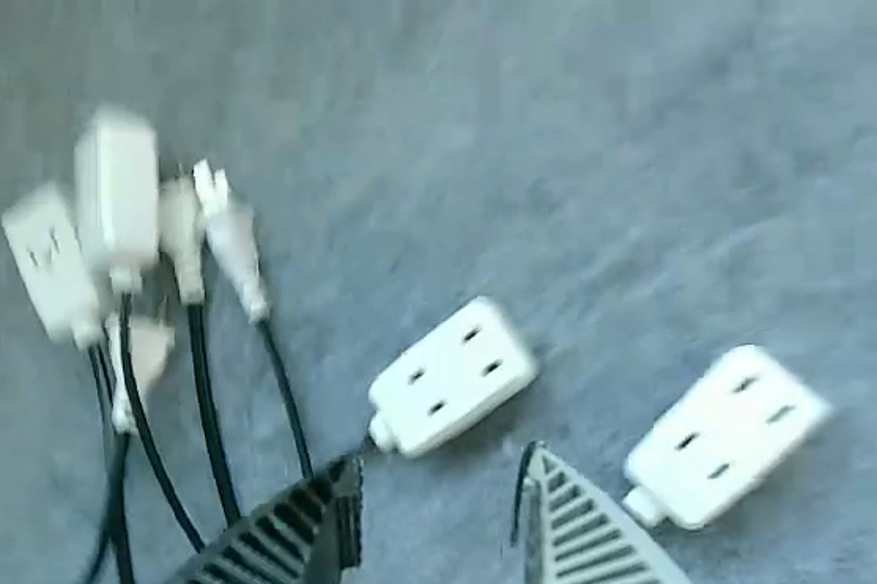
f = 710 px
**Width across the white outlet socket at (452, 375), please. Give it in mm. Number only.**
32

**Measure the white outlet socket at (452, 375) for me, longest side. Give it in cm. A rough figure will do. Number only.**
6

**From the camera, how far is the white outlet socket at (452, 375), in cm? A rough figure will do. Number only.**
22

